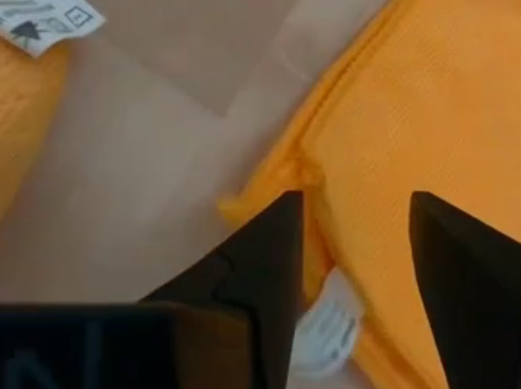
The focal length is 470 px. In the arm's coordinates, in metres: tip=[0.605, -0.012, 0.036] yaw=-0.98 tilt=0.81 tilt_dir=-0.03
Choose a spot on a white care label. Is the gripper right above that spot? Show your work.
White care label: pixel (326, 328)
Spot straight below the gripper: (307, 227)
Gap right in the picture ~ 0.004 m
Gap up in the picture ~ -0.026 m
Picture right, in the arm's axes = (cos(yaw), sin(yaw)) = (cos(-0.98), sin(-0.98)) = (0.557, -0.830)
Picture up, in the arm's axes = (-sin(yaw), cos(yaw)) = (0.830, 0.557)
Move = gap right * picture right + gap up * picture up = 0.004 * (0.557, -0.830) + (-0.026) * (0.830, 0.557) = (-0.019, -0.018) m
Target = tip + move = (0.605, -0.012) + (-0.019, -0.018) = (0.586, -0.030) m
Distance to move = sqrt((-0.019)**2 + (-0.018)**2) = 0.026 m
Lined up (within 0.02 m)? 0.026 >= 0.02, so no
